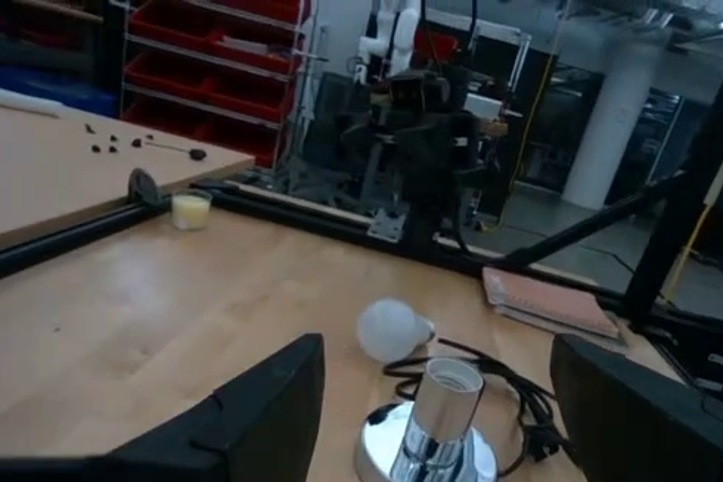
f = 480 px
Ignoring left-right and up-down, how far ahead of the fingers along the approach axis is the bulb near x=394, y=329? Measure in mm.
About 295 mm.

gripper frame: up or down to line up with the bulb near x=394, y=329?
Down.

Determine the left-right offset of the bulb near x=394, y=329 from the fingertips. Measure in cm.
1.0 cm to the left.

